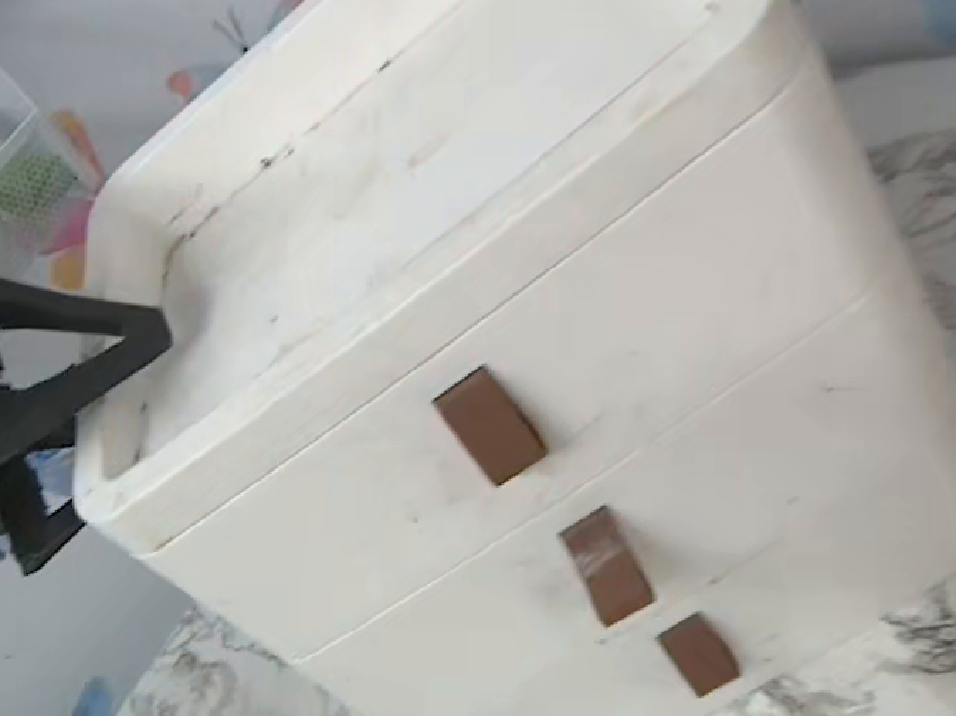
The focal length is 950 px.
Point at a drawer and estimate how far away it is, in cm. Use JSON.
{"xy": [759, 241], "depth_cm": 27.9}
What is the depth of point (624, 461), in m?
0.324
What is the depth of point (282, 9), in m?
0.789
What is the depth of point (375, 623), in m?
0.359
